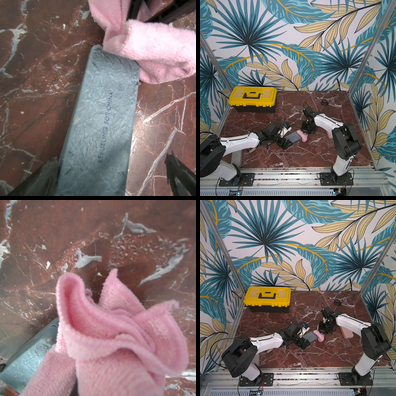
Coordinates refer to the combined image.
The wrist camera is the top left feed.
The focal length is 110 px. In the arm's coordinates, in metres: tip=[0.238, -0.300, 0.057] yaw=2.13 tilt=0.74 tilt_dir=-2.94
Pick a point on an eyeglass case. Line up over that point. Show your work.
Eyeglass case: pixel (103, 118)
Where the gripper would land: (108, 155)
Error right in the picture ≈ -0.005 m
Error up in the picture ≈ 0.033 m
Picture right, in the arm's axes = (cos(yaw), sin(yaw)) = (cos(2.13), sin(2.13)) = (-0.531, 0.848)
Picture up, in the arm's axes = (-sin(yaw), cos(yaw)) = (-0.848, -0.531)
Move = error right × picture right + error up × picture up = -0.005 × (-0.531, 0.848) + 0.033 × (-0.848, -0.531) = (-0.025, -0.022) m
New position = tip + move = (0.238, -0.300) + (-0.025, -0.022) = (0.213, -0.322) m
Length of the move = √((-0.025)² + (-0.022)²) = 0.033 m
Already lined up (within 0.02 m)? 0.033 ≥ 0.02, so no
